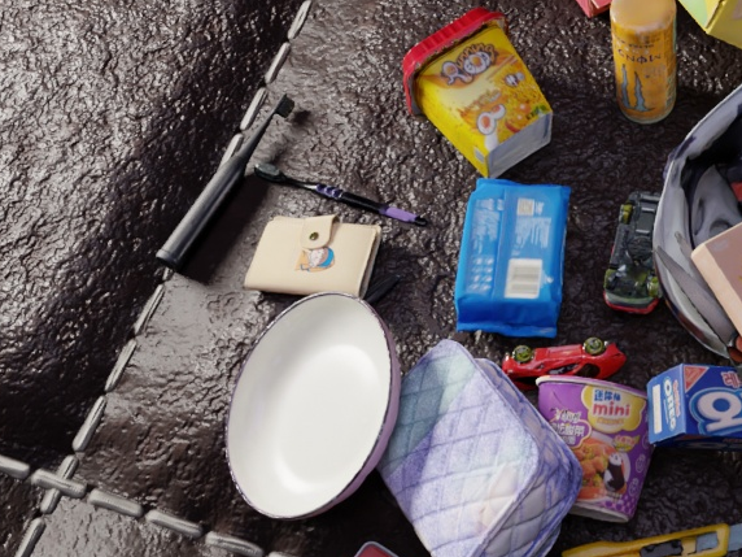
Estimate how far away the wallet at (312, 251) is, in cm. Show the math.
Opposite edges: (253, 254), (376, 258)
True span ≈ 11.5 cm
Span in the image = √((376 − 253)² + (258 − 254)²) = 123 px
Focal length ≈ 1190 px
Distance from the camera = focal length × true span / span in the image = 1190 × 11.5 / 123 = 111.3 cm
